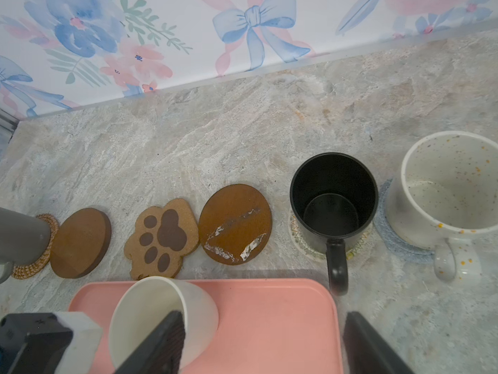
Question: The gripper needs to line up with the black cup at column 333, row 204; what side-to-side move does that take? Report lengths in inches.
Answer: right by 3.4

Question: Which direction, left or right, aligns the end effector with the paw coaster at column 162, row 239?
Answer: left

Question: The speckled cup at column 457, row 192 is to the right of the end effector, true?
Answer: yes

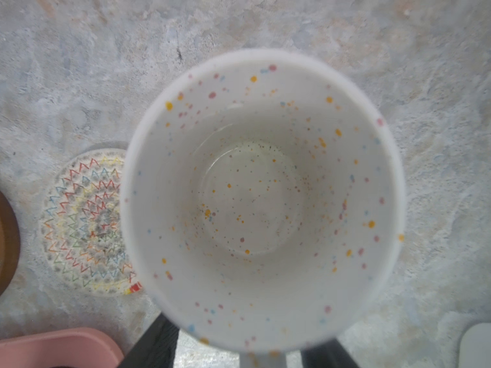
Question: The gripper needs to line up with the speckled cup at column 262, row 201; what side-to-side move does that take? Report lengths in inches.
Answer: right by 0.6

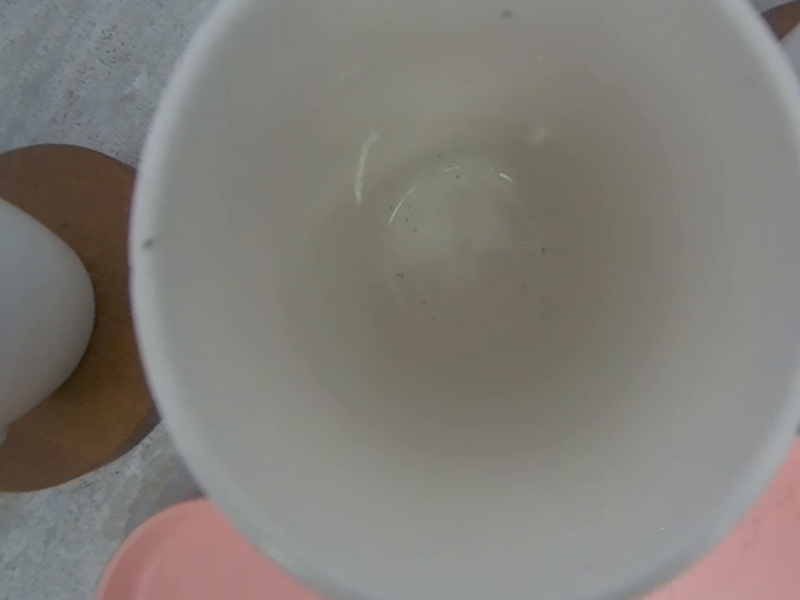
Question: The gripper needs to line up with the brown round coaster at column 78, row 389; what side-to-side move does that take? Report lengths in inches.
Answer: left by 4.8

